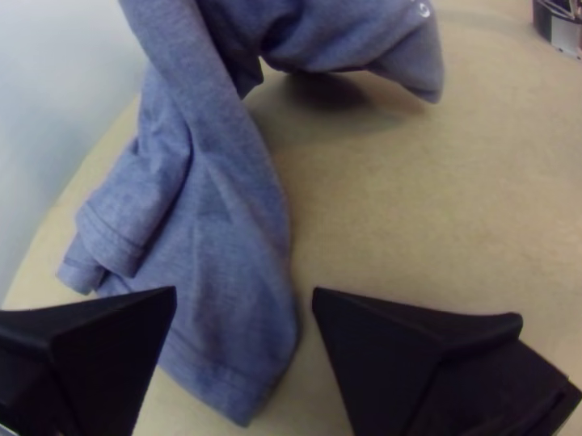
**Question:** How much further from the lens than point column 241, row 198 is point column 68, row 144, in cm? No need to be exact. Don't use digits.
**Answer:** twenty-five centimetres

**Question:** What's the camera's distance to point column 347, row 337, in cm? No need to be exact. Don't use digits.
**Answer:** eight centimetres

**Question:** Now find how far point column 114, row 327 is from point column 193, row 421. (in cm) No need to be exact. Don't use digits.
**Answer:** eight centimetres

**Question:** hey which is further back, point column 157, row 224 or point column 114, row 327
**Answer:** point column 157, row 224

